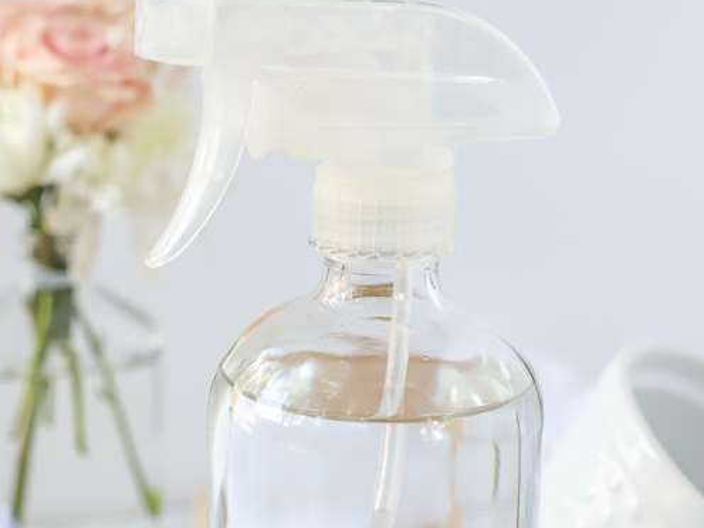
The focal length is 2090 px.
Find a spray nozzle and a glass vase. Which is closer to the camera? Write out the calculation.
Spray nozzle: pixel (344, 107), depth ≈ 44.7 cm
Glass vase: pixel (63, 420), depth ≈ 68.8 cm
Depths: 44.7 < 68.8
Closer: spray nozzle
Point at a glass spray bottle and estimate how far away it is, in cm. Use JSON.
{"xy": [364, 486], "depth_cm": 46.8}
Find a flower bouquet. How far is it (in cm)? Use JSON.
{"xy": [64, 182], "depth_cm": 63.4}
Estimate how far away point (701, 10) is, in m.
0.689
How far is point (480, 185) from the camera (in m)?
0.726
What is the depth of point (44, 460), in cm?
69.0
